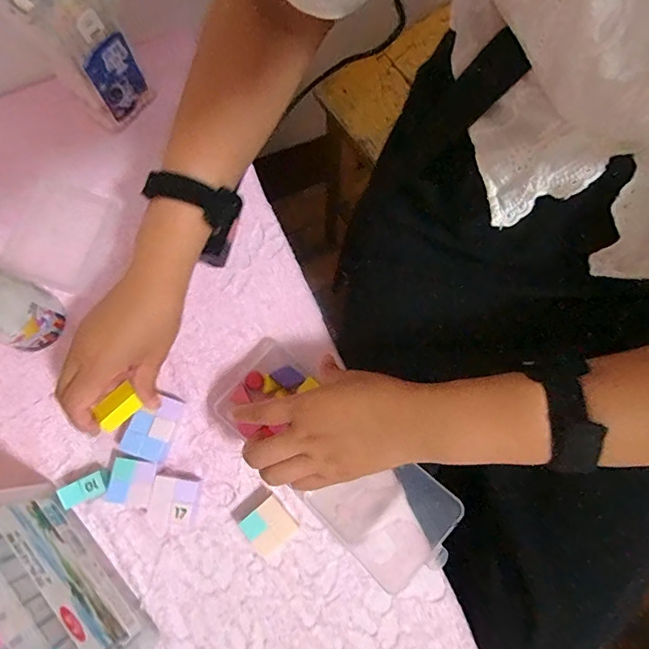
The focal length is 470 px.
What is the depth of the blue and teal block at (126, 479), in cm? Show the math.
Opposite edges: (137, 459), (125, 507)
Actual span ≈ 4.7 cm
Span in the image = sqrt((137 - 125)^2 + (507 - 459)^2) = 49 px
Distance from the camera = focal length * actual span / span in the image = 470 * 4.7 / 49 = 45.1 cm
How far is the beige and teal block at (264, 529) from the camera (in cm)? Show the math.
Opposite edges: (250, 543), (287, 511)
Actual span ≈ 4.6 cm
Span in the image = sqrt((287 - 250)^2 + (543 - 511)^2) = 49 px
Distance from the camera = focal length * actual span / span in the image = 470 * 4.6 / 49 = 44.1 cm
